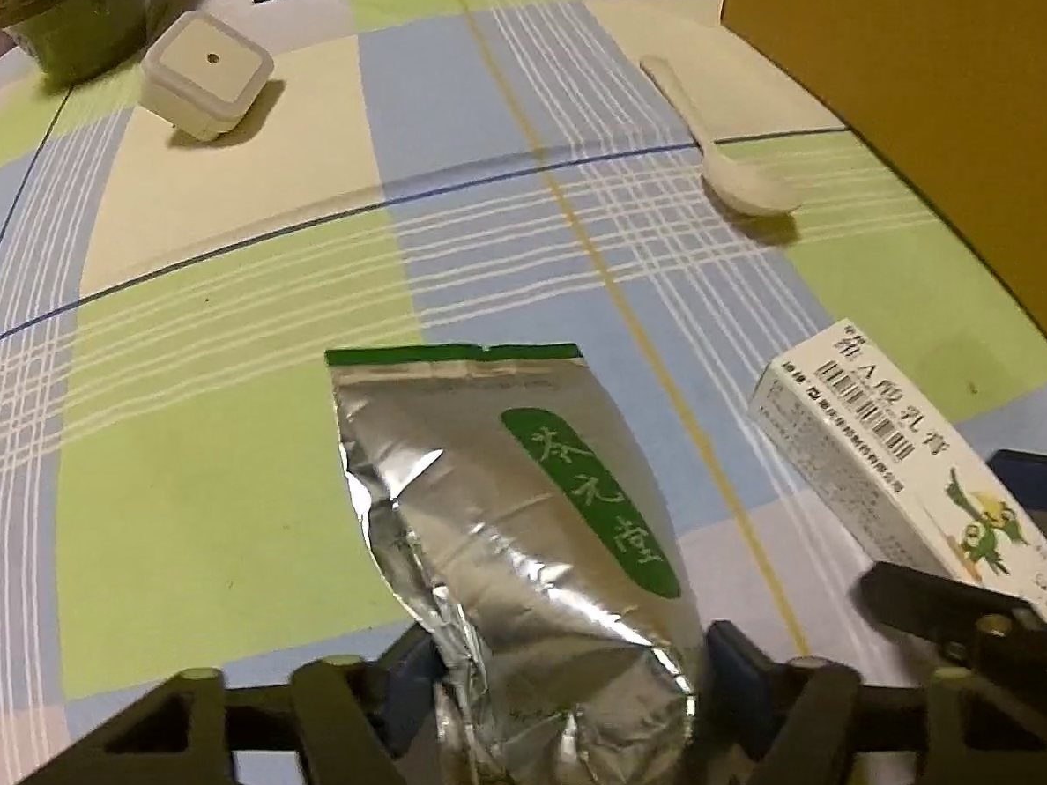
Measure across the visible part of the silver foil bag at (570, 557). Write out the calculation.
Real span: about 6.1 cm
Opposite edges: (406, 606), (671, 528)
Apparent span = sqrt((671 - 406)^2 + (606 - 528)^2) = 276 px
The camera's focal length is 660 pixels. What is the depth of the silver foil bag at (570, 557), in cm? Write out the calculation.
Distance from the camera = focal length * real span / apparent span = 660 * 6.1 / 276 = 14.6 cm
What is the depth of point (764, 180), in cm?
26.1
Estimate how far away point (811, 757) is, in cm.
7.2
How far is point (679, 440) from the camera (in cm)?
20.3
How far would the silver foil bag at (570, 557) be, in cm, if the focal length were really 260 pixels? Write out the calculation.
Distance from the camera = focal length * real span / apparent span = 260 * 6.1 / 276 = 5.7 cm
